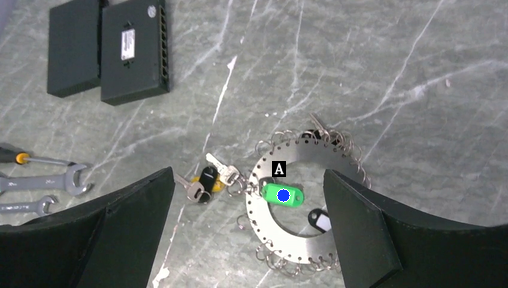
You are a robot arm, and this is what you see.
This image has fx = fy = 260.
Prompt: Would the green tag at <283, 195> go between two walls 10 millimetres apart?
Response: No.

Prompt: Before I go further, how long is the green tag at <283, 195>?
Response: About 51 millimetres.

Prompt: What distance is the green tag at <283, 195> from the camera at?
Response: About 302 millimetres.

